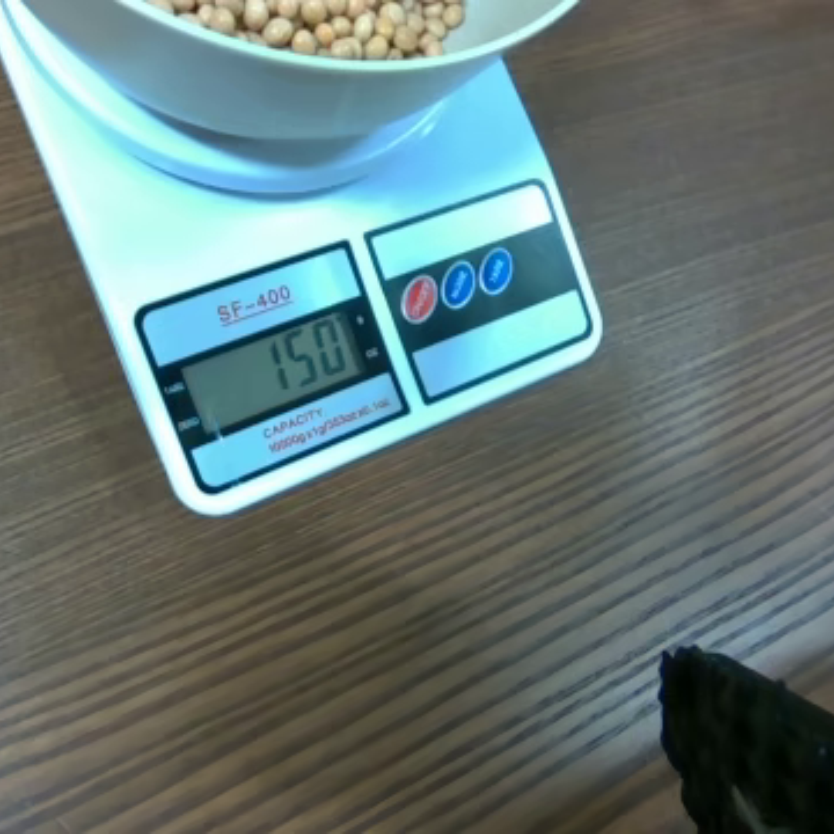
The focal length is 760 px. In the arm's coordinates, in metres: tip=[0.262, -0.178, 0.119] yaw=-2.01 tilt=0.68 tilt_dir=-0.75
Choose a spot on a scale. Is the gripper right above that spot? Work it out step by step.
Scale: pixel (344, 290)
Going straight down, the gripper lands at: (224, 612)
Offset right in the picture ≈ 0.030 m
Offset up in the picture ≈ 0.095 m
Picture right, in the arm's axes = (cos(yaw), sin(yaw)) = (cos(-2.01), sin(-2.01)) = (-0.425, -0.905)
Picture up, in the arm's axes = (-sin(yaw), cos(yaw)) = (0.905, -0.425)
Move = offset right × picture right + offset up × picture up = 0.030 × (-0.425, -0.905) + 0.095 × (0.905, -0.425) = (0.073, -0.068) m
Target = tip + move = (0.262, -0.178) + (0.073, -0.068) = (0.335, -0.246) m
Length of the move = √(0.073² + (-0.068)²) = 0.100 m
Lined up (within 0.02 m)? 0.100 ≥ 0.02, so no
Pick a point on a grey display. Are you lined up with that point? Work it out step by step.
Grey display: pixel (293, 362)
Going straight down, the gripper lands at: (224, 612)
Offset right in the picture ≈ 0.015 m
Offset up in the picture ≈ 0.071 m
Picture right, in the arm's axes = (cos(yaw), sin(yaw)) = (cos(-2.01), sin(-2.01)) = (-0.425, -0.905)
Picture up, in the arm's axes = (-sin(yaw), cos(yaw)) = (0.905, -0.425)
Move = offset right × picture right + offset up × picture up = 0.015 × (-0.425, -0.905) + 0.071 × (0.905, -0.425) = (0.058, -0.044) m
Target = tip + move = (0.262, -0.178) + (0.058, -0.044) = (0.320, -0.222) m
Length of the move = √(0.058² + (-0.044)²) = 0.073 m
Lined up (within 0.02 m)? 0.073 ≥ 0.02, so no
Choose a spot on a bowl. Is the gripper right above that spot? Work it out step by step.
Bowl: pixel (251, 91)
Going straight down, the gripper lands at: (224, 612)
Offset right in the picture ≈ -0.007 m (measured parallel to the ground, though from here the point appears right of the landing spot)
Offset up in the picture ≈ 0.109 m
Picture right, in the arm's axes = (cos(yaw), sin(yaw)) = (cos(-2.01), sin(-2.01)) = (-0.425, -0.905)
Picture up, in the arm's axes = (-sin(yaw), cos(yaw)) = (0.905, -0.425)
Move = offset right × picture right + offset up × picture up = -0.007 × (-0.425, -0.905) + 0.109 × (0.905, -0.425) = (0.102, -0.040) m
Target = tip + move = (0.262, -0.178) + (0.102, -0.040) = (0.364, -0.218) m
Length of the move = √(0.102² + (-0.040)²) = 0.110 m
Lined up (within 0.02 m)? 0.110 ≥ 0.02, so no
